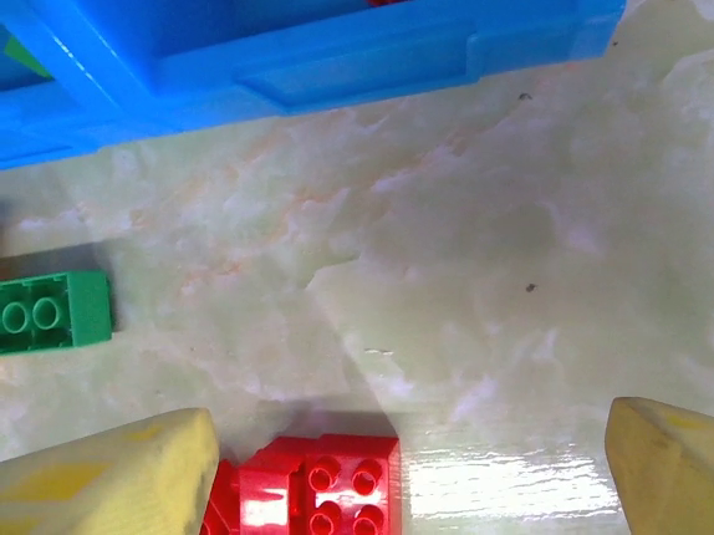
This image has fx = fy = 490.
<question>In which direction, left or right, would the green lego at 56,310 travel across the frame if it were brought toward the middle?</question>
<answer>Right.</answer>
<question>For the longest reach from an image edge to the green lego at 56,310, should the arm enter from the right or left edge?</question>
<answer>Right.</answer>
